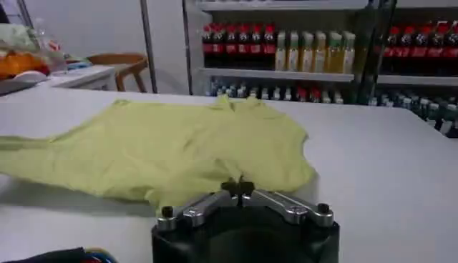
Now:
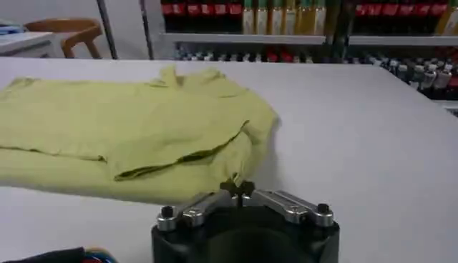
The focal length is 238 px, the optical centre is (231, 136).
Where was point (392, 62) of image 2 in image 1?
[422, 101]
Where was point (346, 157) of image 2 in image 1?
[374, 190]
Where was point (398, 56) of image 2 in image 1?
[429, 95]
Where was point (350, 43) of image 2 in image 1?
[378, 81]
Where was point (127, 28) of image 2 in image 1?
[169, 62]
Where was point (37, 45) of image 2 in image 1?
[101, 78]
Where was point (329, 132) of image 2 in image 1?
[359, 167]
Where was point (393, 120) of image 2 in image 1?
[418, 160]
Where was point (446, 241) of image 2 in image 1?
out of view
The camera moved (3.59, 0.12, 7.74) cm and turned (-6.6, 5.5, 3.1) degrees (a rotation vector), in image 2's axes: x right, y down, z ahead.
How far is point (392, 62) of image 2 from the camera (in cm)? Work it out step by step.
In image 1: (422, 101)
Lens distortion: small
With the camera's turn undone = (422, 101) rotated by (6.6, -5.5, -3.1) degrees = (388, 66)
Parallax in x = 388 − 392 = -4 px, too small to triangulate
Estimated depth ≈ 127.9 cm
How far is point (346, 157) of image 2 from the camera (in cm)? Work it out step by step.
In image 1: (374, 190)
Lens distortion: small
With the camera's turn undone = (374, 190) rotated by (6.6, -5.5, -3.1) degrees = (344, 153)
Parallax in y = 153 − 157 = -4 px, too small to triangulate
Estimated depth ≈ 29.2 cm
